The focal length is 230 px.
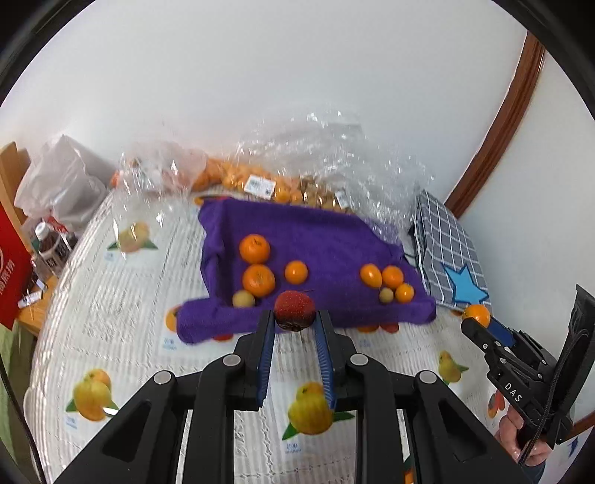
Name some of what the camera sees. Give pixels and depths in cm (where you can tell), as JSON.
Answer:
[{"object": "purple towel", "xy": [316, 238], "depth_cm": 40.1}, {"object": "bottle", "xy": [52, 242]}, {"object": "pale round fruit", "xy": [244, 299], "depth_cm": 25.4}, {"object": "small dark red fruit", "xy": [295, 309], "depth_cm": 10.9}]

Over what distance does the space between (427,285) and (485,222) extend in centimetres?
41.8

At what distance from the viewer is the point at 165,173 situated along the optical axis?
1.065 ft

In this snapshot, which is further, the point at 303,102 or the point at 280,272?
the point at 303,102

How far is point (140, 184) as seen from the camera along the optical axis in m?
0.301

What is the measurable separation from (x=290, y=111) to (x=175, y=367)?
491 millimetres

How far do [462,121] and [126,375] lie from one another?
0.861 meters

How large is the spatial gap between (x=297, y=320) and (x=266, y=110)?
45.5 centimetres

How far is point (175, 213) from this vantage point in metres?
0.353

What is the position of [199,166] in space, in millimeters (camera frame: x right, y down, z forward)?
(-175, -170, 374)

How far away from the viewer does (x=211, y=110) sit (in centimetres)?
38.4

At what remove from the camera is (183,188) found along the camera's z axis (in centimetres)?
35.7

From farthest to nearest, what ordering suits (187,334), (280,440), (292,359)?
(292,359), (187,334), (280,440)

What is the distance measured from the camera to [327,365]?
0.073m

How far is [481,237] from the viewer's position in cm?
54.6

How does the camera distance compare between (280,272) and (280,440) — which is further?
(280,272)

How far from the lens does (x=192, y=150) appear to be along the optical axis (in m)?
0.411

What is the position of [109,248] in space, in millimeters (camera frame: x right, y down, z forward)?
(-279, -15, 263)
